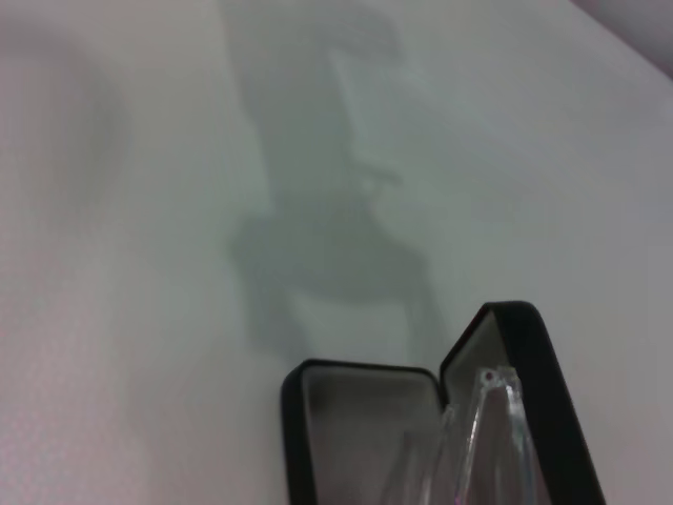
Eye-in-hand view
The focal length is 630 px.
What's the distance between pixel (x=118, y=176) and pixel (x=258, y=282), in cm? Digits only. 6.7
Need to know if pixel (x=362, y=256) is further from the camera than pixel (x=165, y=296). Reply YES or NO. YES.
Which is closer to the camera if you compare pixel (x=434, y=42) and pixel (x=118, y=176)? pixel (x=118, y=176)
